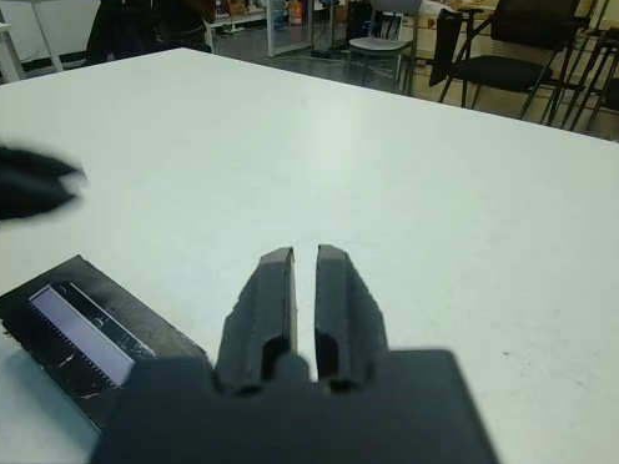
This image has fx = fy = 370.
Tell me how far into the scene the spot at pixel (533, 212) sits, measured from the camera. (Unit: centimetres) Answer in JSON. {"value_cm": 33.8}
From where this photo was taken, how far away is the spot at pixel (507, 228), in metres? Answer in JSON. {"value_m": 0.317}
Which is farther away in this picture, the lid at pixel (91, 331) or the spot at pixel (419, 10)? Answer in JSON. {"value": "spot at pixel (419, 10)"}
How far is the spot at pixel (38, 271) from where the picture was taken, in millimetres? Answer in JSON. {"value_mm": 270}
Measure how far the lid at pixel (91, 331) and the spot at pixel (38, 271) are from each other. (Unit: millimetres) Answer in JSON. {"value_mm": 119}
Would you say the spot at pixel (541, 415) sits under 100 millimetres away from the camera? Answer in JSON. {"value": false}
